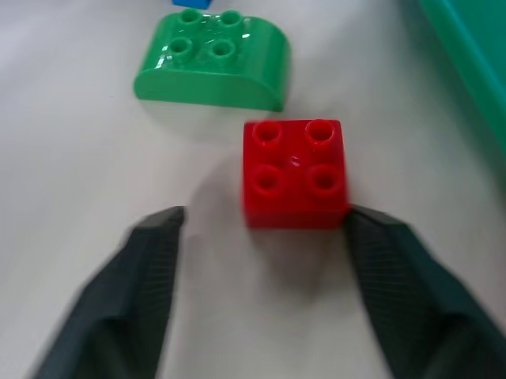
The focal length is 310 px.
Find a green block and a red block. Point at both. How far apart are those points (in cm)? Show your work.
Green block: pixel (225, 59), depth ≈ 11.1 cm
Red block: pixel (294, 173), depth ≈ 9.1 cm
Difference across the image ≈ 4.6 cm
Depth difference = 11.1 − 9.1 = 2.0 cm
Total distance = √(difference across the image² + depth difference²) = √(4.6² + 2.0²) = 5.0 cm
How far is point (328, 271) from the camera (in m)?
0.096
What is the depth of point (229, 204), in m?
0.108
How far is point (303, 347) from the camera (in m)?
0.088
